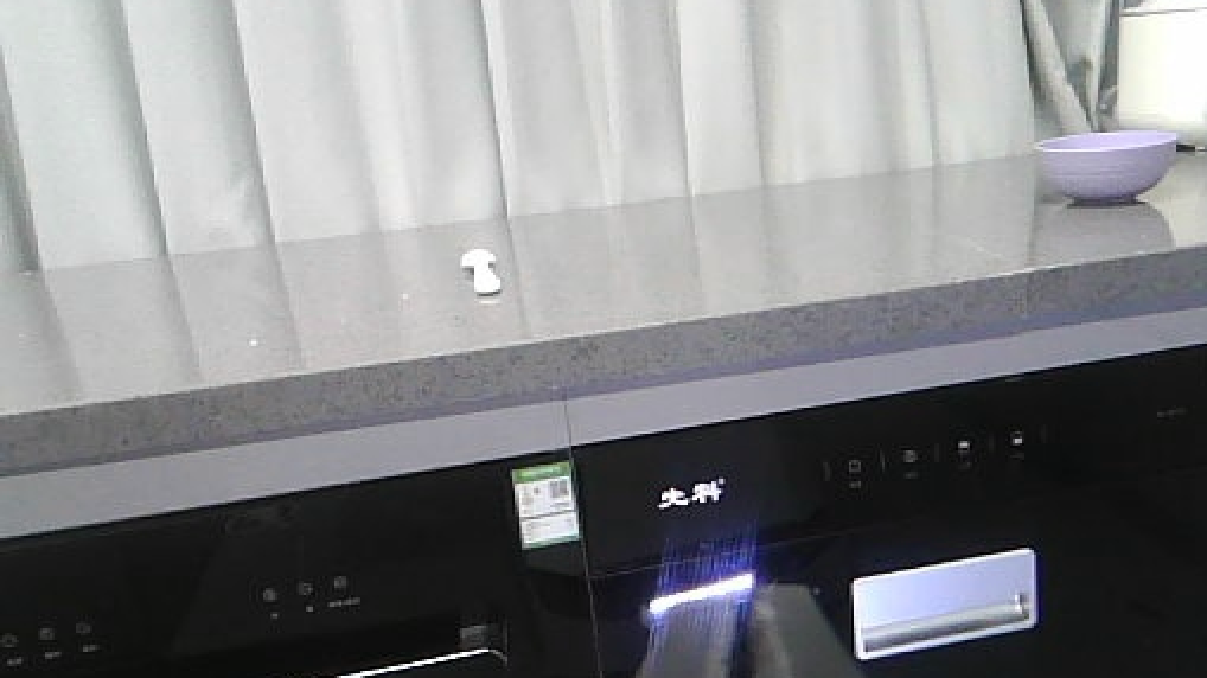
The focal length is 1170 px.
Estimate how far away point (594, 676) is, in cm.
94.7
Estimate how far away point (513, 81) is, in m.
1.410
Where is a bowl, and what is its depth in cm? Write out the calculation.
Position in the image: (1094, 164)
Edges: (1042, 167), (1167, 167)
Apparent size = 1167 - 1042 = 125 px
True size ~ 11.5 cm
Distance from the camera = focal length * true size / apparent size = 1170 * 11.5 / 125 = 107.6 cm
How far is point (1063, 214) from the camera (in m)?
1.124
